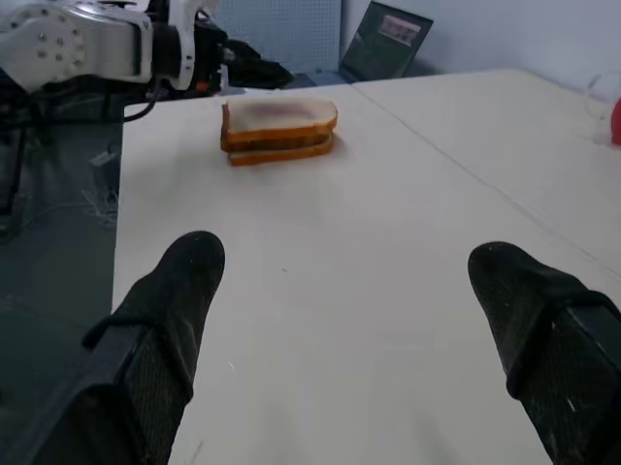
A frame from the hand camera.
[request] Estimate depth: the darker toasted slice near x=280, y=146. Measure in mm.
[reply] Maybe 442 mm.
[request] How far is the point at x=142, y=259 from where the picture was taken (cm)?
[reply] I'd estimate 31.4 cm.
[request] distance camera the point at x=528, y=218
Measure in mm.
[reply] Depth: 366 mm.
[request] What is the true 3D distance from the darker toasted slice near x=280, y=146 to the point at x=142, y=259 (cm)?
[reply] Roughly 20.6 cm.
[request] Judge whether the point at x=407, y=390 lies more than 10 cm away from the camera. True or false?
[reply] true
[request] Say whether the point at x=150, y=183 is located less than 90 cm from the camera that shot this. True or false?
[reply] true
